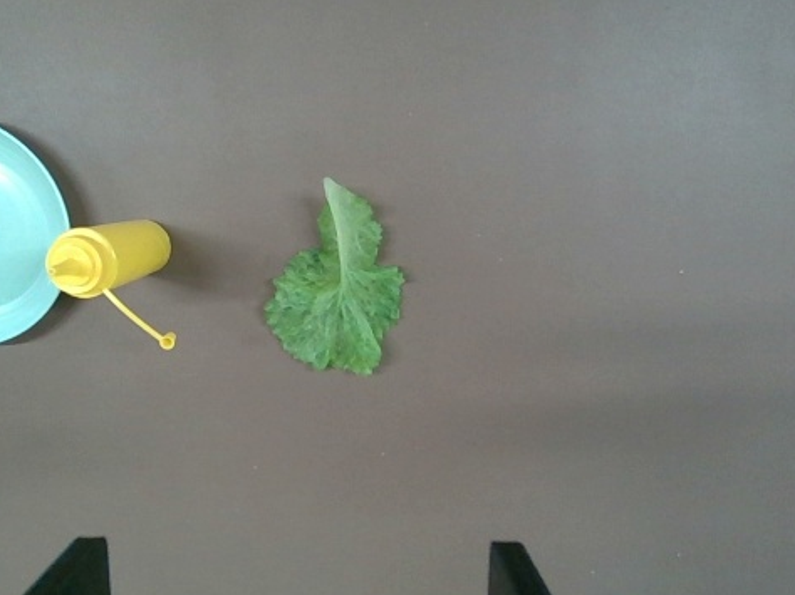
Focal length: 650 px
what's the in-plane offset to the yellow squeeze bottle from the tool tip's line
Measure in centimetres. left: 15 centimeters, up: 7 centimeters
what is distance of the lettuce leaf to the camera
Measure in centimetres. 57 centimeters
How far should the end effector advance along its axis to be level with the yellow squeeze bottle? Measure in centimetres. 27 centimeters
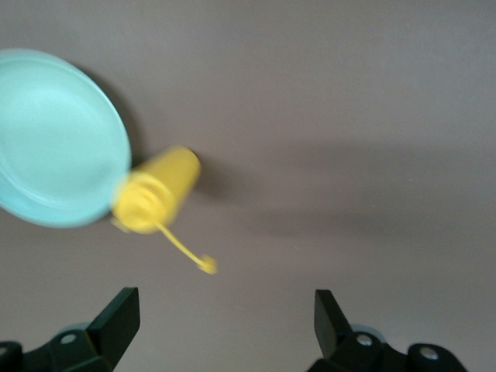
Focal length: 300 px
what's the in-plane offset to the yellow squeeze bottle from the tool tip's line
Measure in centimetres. left: 6 centimeters, up: 5 centimeters
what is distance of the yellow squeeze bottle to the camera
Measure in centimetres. 24 centimeters
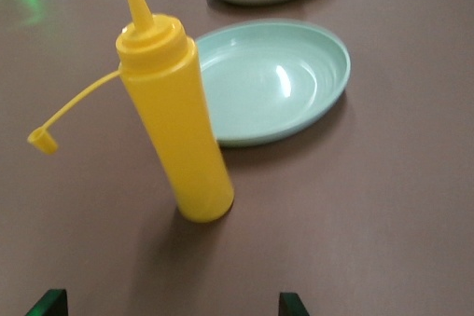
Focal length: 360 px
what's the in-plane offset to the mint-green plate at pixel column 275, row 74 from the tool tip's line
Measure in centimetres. right: 9 centimeters, up: 13 centimeters
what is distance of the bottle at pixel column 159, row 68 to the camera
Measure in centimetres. 18 centimeters
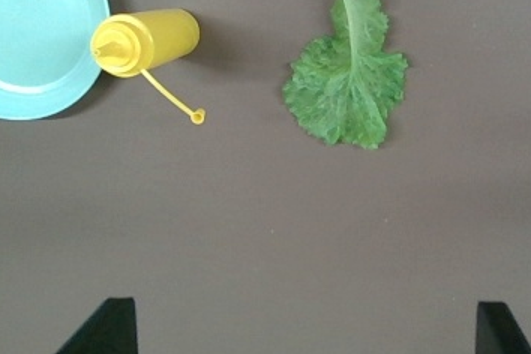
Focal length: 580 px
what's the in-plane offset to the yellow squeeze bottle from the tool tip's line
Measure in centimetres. left: 15 centimeters, up: 7 centimeters
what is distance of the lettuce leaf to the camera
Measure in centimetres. 57 centimeters
